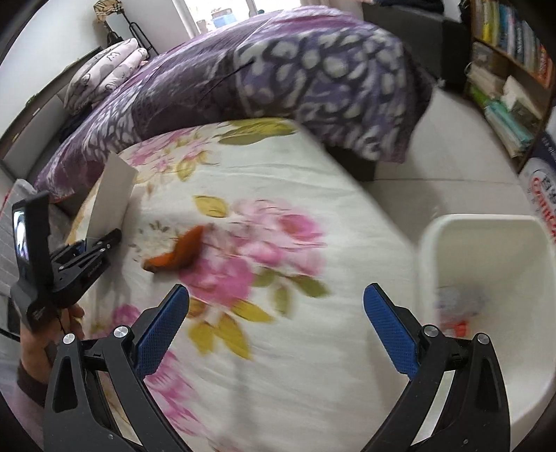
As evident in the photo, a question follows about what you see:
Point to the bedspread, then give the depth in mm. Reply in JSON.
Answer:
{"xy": [277, 348], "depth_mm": 139}

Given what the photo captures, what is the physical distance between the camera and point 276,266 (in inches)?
6.73

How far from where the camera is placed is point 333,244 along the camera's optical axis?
0.565 ft

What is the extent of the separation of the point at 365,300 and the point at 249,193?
0.502 ft

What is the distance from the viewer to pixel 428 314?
0.117m

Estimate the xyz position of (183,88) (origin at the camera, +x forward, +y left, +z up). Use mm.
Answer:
(305, 170, 249)

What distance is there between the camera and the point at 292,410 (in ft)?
0.368

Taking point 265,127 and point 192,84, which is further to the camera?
point 192,84

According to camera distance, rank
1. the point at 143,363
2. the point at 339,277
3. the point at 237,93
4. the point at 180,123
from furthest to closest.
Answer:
the point at 180,123
the point at 237,93
the point at 339,277
the point at 143,363

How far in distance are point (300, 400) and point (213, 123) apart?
404 millimetres

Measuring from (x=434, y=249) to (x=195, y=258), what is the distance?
0.699ft

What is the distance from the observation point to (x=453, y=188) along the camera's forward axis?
0.425m

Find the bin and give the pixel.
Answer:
(511, 325)

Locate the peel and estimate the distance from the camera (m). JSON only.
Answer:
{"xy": [180, 253], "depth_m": 0.183}

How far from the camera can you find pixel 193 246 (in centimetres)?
18.9

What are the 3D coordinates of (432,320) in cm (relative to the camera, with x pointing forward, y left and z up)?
(11.4, -11.0, -6.7)

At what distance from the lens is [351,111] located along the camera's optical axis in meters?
0.276

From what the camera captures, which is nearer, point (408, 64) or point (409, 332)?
point (409, 332)

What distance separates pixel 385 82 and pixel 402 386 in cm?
35.4

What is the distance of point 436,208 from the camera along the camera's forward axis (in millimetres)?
416
